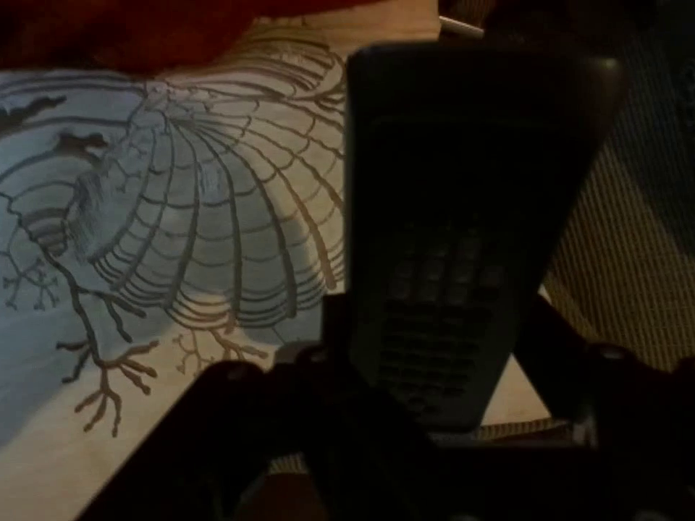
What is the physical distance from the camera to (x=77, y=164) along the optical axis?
32.4 centimetres

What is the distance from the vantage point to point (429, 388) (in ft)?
0.549

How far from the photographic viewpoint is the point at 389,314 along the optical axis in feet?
0.468

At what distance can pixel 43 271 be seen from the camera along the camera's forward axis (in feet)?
1.004

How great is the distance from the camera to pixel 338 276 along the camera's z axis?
313 mm

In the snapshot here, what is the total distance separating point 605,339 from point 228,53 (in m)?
0.365

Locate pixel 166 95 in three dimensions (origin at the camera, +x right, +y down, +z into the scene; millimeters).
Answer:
(-118, -108, 344)

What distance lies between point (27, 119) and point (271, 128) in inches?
6.33

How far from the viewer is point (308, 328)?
1.014 ft

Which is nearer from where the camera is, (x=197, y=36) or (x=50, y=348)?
(x=50, y=348)

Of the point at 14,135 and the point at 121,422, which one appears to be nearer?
the point at 121,422

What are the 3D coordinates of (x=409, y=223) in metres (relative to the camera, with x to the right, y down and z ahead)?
(0.014, -0.008, 0.120)

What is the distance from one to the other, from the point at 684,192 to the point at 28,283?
508 mm

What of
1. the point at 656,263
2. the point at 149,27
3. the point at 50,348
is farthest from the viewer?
the point at 656,263

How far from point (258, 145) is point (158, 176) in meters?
0.063

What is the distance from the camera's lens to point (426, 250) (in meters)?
0.125

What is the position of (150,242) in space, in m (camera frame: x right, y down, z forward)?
(-0.115, -0.010, 0.308)

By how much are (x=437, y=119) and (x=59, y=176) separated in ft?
0.963

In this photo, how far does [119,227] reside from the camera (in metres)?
0.311

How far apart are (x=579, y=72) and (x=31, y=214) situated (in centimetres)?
31.6

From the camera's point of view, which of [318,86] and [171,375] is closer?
[171,375]

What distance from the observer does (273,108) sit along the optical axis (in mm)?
339

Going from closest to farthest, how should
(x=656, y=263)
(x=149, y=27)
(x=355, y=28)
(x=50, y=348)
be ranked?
(x=50, y=348) < (x=149, y=27) < (x=355, y=28) < (x=656, y=263)
